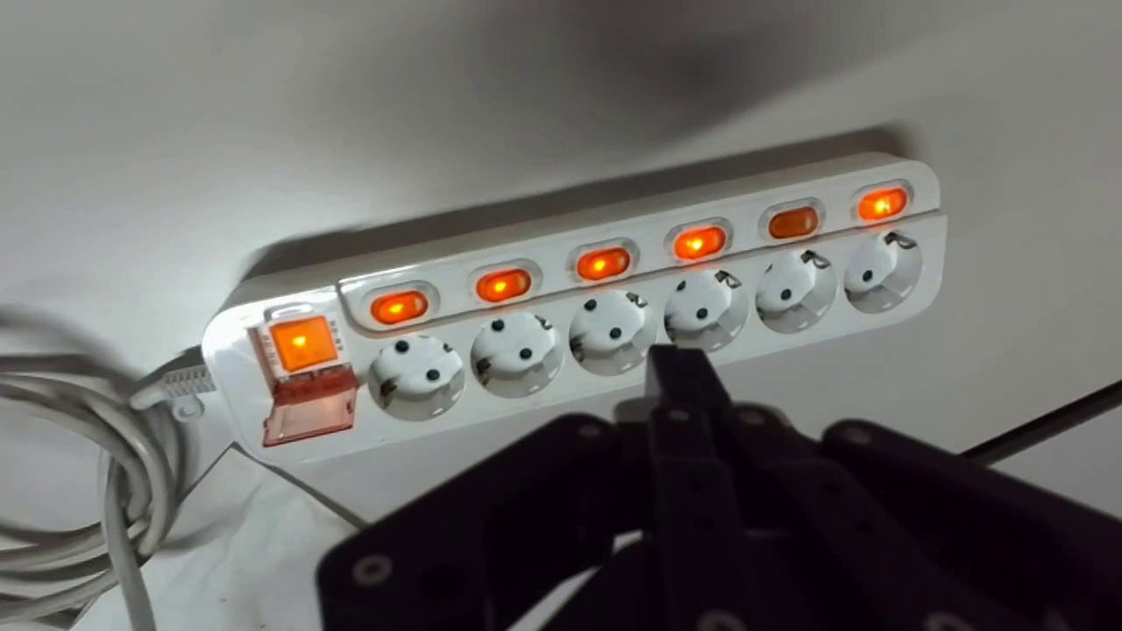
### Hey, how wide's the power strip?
Around 78 mm

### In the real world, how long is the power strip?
Around 316 mm

